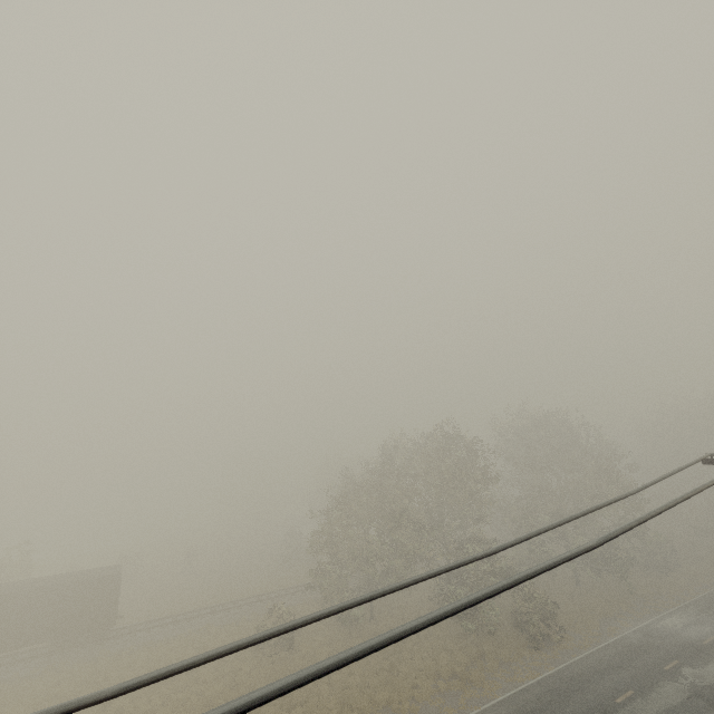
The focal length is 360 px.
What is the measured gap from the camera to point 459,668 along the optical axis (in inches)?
834

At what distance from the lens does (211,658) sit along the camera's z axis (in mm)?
2869

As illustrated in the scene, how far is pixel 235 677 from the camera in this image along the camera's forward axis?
2228 cm

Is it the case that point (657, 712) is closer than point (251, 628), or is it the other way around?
point (657, 712)

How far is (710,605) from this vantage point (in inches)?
1101

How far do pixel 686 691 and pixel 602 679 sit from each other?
3.69m

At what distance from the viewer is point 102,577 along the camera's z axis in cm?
2789

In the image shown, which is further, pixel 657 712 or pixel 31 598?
pixel 31 598

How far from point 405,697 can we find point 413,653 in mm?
5031

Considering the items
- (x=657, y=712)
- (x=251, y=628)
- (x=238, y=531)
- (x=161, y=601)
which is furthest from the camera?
(x=238, y=531)

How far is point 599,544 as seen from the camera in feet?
11.8

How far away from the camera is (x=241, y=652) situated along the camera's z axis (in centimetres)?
2570

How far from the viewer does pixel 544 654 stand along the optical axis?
2230 cm

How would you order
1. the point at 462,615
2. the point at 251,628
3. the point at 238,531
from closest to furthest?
the point at 462,615
the point at 251,628
the point at 238,531

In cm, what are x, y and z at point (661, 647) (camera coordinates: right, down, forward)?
(1908, 1824, 2241)

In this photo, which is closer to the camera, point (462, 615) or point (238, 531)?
point (462, 615)

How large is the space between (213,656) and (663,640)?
3335 cm

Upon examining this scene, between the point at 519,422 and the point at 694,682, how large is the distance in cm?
1987

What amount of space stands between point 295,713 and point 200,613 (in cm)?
1787

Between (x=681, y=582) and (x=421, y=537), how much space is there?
2553cm
